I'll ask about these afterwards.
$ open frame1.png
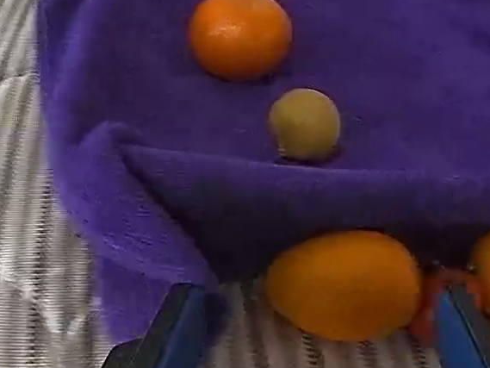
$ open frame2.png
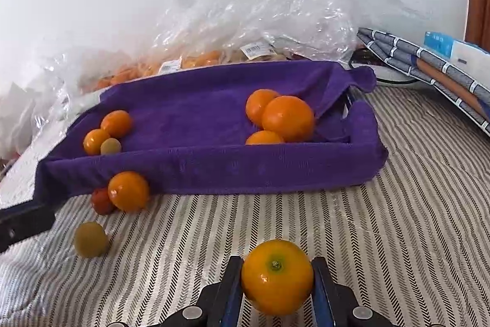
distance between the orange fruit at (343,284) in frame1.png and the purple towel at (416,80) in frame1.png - 13.5 centimetres.
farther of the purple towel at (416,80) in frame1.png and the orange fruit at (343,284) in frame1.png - The purple towel.
